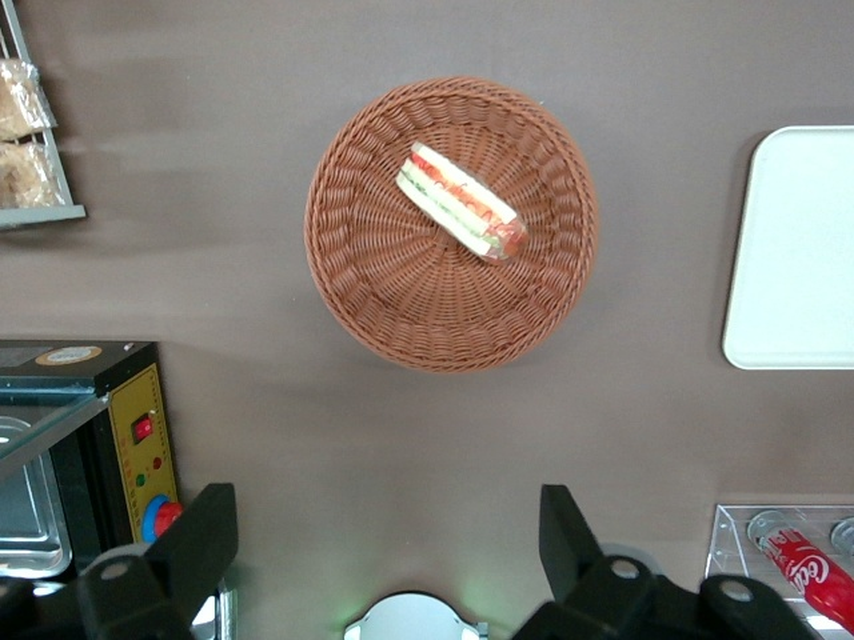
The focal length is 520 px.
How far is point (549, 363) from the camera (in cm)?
61.6
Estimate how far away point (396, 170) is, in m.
0.545
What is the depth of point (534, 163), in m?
0.535
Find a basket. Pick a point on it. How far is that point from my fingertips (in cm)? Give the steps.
Where the fingertips would meet: at (392, 492), depth: about 16.3 cm
Basket: at (404, 287), depth: about 58.3 cm
Ahead = object depth - fingertip depth = 58.3 - 16.3 = 42.0 cm
Right of the fingertips: about -1.7 cm
Down from the fingertips: about -9.7 cm
Straight-line distance = sqrt(ahead^2 + right^2 + down^2) = sqrt(42.0^2 + (-1.7)^2 + (-9.7)^2) = 43.1 cm
